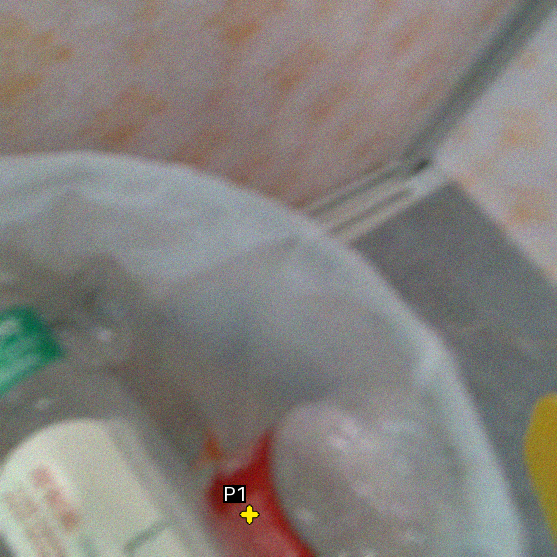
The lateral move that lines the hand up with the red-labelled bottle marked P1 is 0.3 centimetres right.
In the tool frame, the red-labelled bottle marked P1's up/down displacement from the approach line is 11.5 centimetres down.
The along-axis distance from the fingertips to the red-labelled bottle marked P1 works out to 6.7 centimetres.
